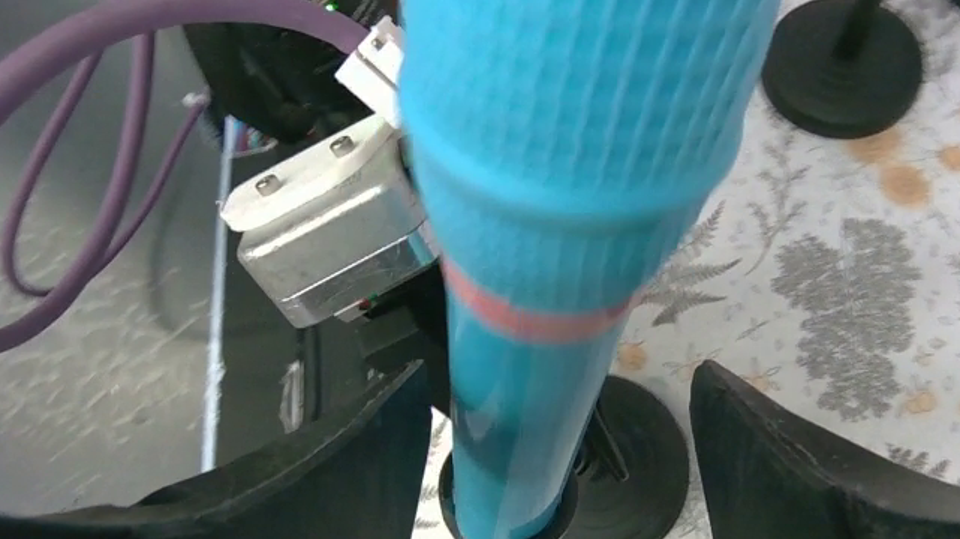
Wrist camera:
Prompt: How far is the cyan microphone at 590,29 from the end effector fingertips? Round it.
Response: About 4 in.

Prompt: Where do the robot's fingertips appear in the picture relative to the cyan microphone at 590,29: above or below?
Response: Below.

